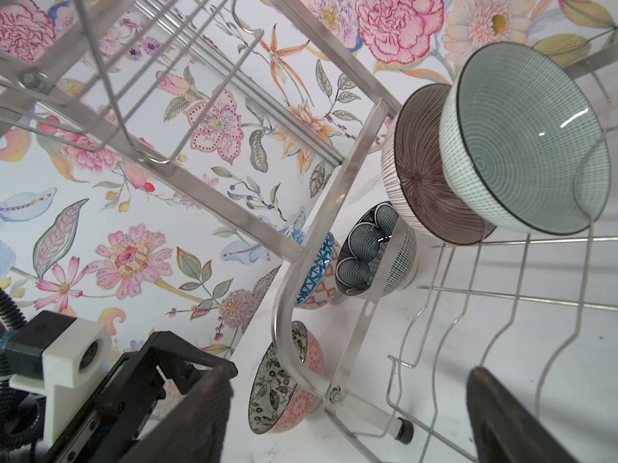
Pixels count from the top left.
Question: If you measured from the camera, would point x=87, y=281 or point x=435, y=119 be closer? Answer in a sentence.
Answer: Between point x=87, y=281 and point x=435, y=119, the one more in the foreground is point x=435, y=119.

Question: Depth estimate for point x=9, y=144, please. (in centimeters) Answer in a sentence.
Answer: Point x=9, y=144 appears at a camera distance of 65.4 cm.

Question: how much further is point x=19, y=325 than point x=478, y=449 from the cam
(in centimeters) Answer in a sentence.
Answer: From the viewpoint, point x=19, y=325 is farther than point x=478, y=449 by approximately 16.8 cm.

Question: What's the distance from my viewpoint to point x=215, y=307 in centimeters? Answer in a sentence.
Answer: Point x=215, y=307 appears at a camera distance of 80.1 cm.

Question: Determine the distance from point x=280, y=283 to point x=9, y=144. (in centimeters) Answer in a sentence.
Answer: Point x=9, y=144 lies at a distance from point x=280, y=283 of about 58.0 cm.

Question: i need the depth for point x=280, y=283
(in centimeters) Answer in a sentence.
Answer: Point x=280, y=283 appears at a camera distance of 73.1 cm.

